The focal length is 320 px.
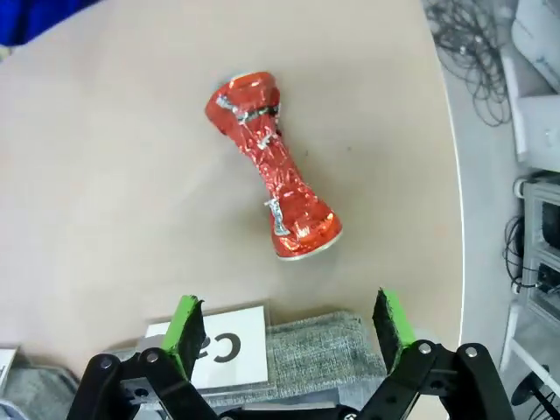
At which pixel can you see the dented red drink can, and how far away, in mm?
[273,167], 197 mm

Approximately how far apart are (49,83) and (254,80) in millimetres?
199

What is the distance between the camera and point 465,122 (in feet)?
3.561

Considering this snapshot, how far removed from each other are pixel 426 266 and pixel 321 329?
0.368 feet

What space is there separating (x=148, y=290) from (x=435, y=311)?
0.275 m

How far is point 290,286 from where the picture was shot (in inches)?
10.49

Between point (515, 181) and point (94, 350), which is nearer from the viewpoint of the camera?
point (94, 350)

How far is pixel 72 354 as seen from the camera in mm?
283

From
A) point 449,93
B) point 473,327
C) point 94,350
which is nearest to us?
point 94,350

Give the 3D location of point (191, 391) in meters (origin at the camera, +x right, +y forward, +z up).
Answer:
(-0.026, 0.080, -0.051)

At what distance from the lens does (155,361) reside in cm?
9.2

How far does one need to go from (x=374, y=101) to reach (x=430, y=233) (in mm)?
124

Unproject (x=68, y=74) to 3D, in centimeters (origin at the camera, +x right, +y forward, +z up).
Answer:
(-18.6, 21.4, 12.4)

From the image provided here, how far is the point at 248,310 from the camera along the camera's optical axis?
26.9 centimetres

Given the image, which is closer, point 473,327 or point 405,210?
point 405,210

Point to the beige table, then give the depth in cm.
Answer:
(106, 193), 24.2 cm

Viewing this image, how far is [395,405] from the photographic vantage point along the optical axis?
0.074m

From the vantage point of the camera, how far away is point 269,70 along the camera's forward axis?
224 mm

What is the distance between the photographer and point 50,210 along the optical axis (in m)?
0.243
